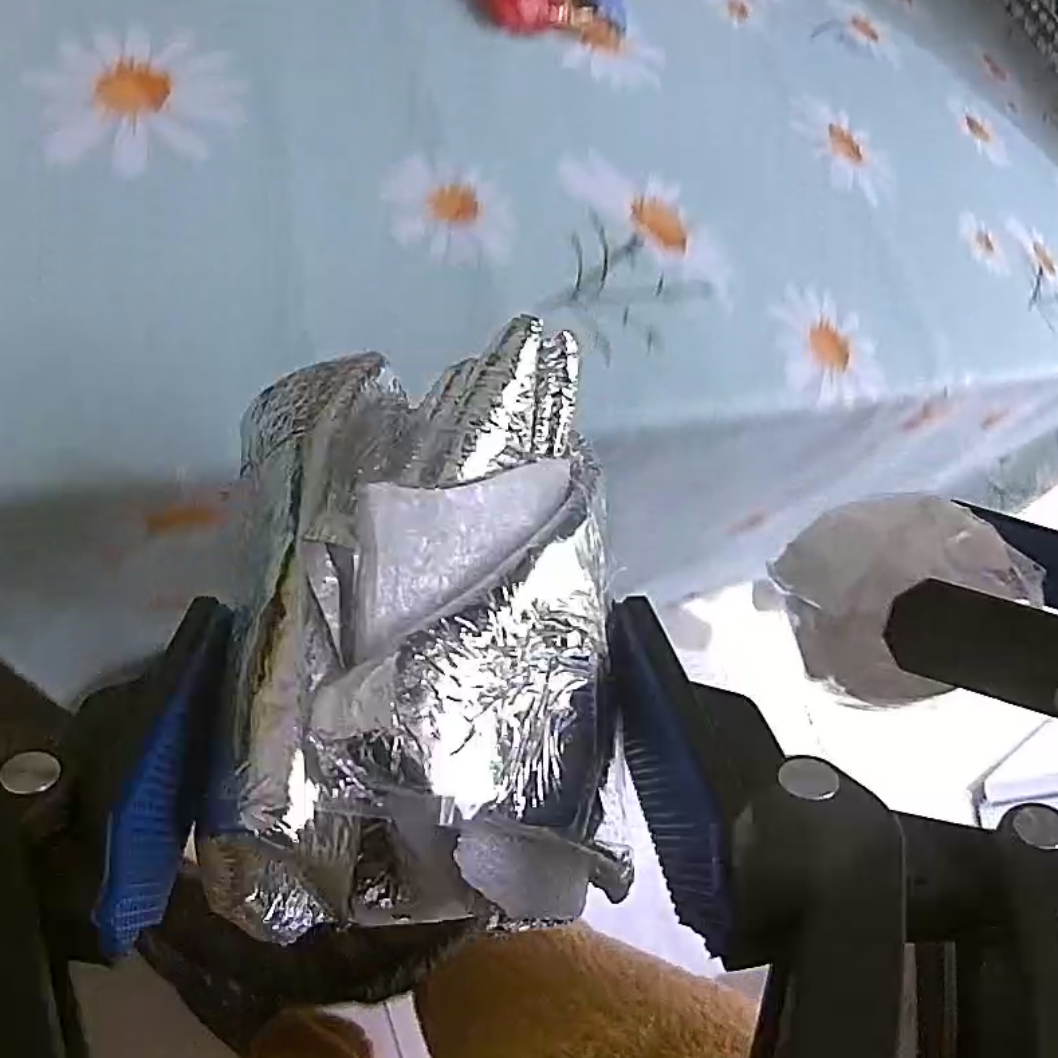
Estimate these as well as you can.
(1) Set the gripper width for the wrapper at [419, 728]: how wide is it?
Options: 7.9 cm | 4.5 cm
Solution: 4.5 cm
